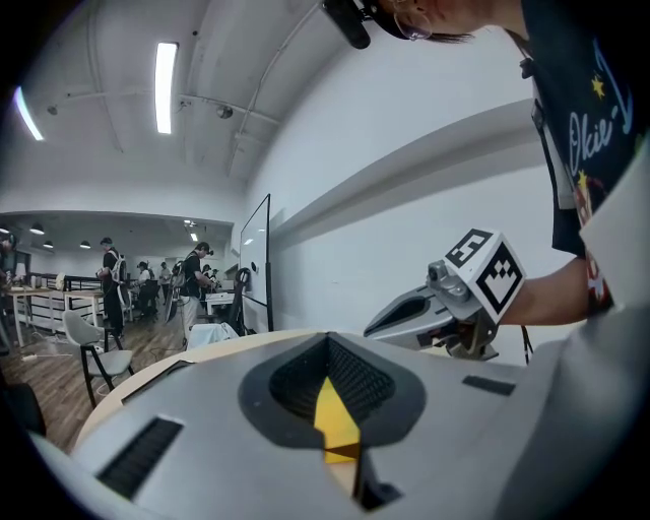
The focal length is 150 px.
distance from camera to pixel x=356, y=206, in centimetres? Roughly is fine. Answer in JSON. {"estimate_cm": 84}
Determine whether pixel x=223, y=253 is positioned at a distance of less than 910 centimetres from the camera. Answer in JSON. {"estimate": true}
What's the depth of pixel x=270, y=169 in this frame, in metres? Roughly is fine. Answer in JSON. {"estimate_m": 1.64}
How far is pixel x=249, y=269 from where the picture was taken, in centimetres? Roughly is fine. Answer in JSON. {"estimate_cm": 149}
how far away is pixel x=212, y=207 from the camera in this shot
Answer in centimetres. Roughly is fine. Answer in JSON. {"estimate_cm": 239}
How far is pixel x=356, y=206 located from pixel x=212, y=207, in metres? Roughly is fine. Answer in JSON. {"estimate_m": 2.84}
